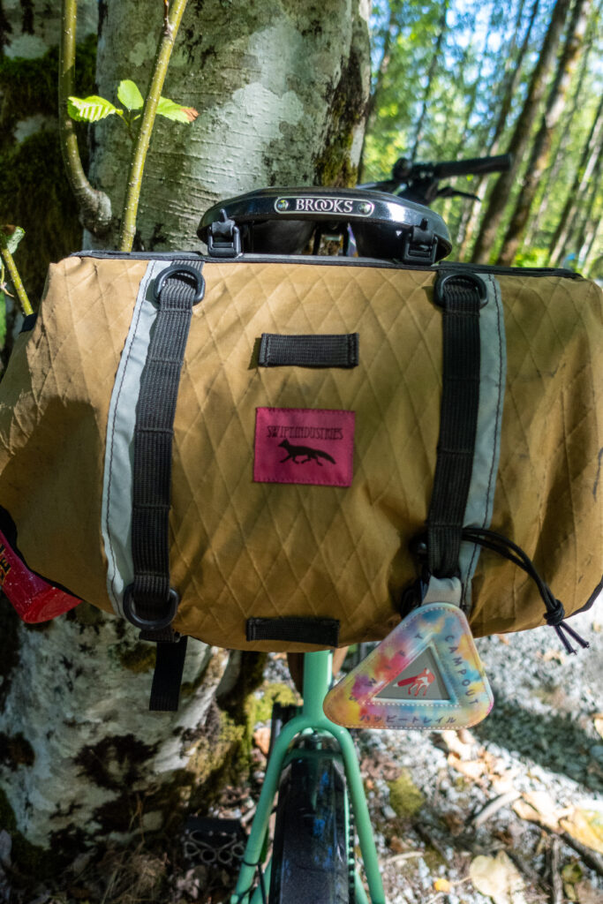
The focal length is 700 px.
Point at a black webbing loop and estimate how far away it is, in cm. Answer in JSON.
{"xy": [155, 478], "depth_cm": 37.1}
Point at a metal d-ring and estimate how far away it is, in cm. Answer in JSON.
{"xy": [149, 621], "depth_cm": 38.3}
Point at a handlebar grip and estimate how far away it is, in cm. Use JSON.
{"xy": [473, 165], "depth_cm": 70.2}
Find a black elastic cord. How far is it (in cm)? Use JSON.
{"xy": [532, 573], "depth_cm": 36.3}
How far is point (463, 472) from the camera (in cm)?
36.4
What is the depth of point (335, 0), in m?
0.54
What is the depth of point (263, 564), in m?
0.38
